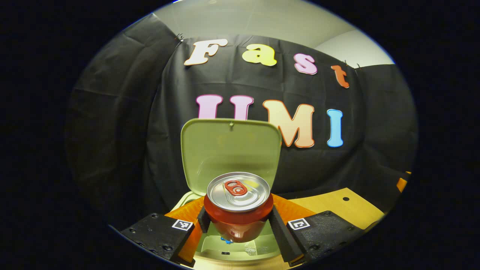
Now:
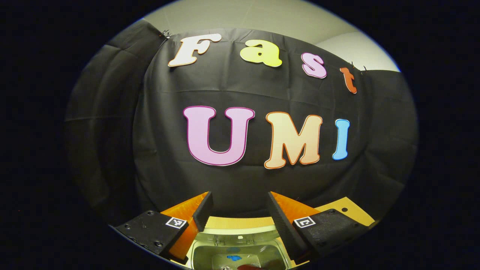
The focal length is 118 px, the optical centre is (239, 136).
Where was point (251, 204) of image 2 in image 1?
hidden
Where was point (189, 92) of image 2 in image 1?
[202, 84]
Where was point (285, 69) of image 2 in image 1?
[280, 67]
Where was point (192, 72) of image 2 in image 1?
[204, 69]
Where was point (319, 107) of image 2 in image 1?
[311, 98]
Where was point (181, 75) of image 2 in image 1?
[195, 72]
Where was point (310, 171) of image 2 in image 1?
[306, 156]
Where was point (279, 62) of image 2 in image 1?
[274, 62]
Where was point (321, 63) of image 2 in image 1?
[312, 62]
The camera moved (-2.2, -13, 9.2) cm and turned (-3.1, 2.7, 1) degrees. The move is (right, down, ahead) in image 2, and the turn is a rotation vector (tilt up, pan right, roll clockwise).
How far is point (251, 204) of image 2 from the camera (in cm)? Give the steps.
Same point in image 1: hidden, so can't triangulate
Depth ~ 55.9 cm
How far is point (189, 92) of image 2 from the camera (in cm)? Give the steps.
Same point in image 1: (202, 84)
Lens distortion: too large to triangulate
Depth ~ 45.5 cm
